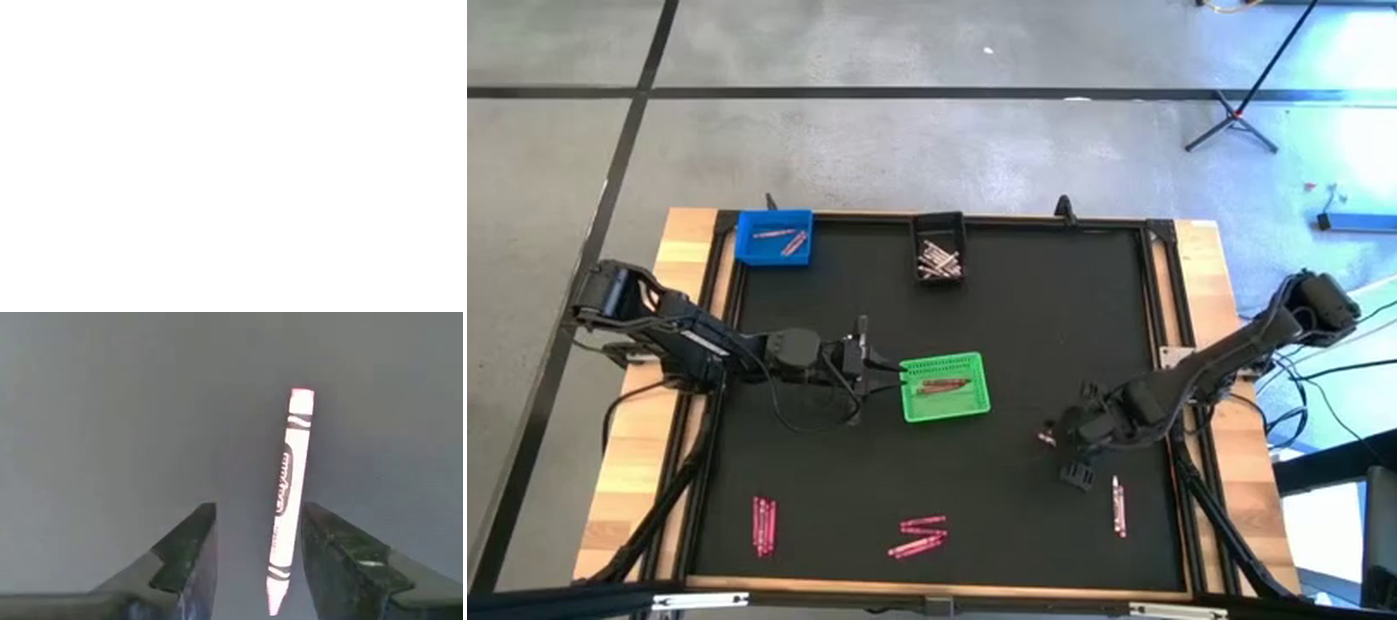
**Question:** How far do I need to slide sideways to line up with the pink crayon @ (285, 496)?
**Answer:** Right by 1.2 cm.

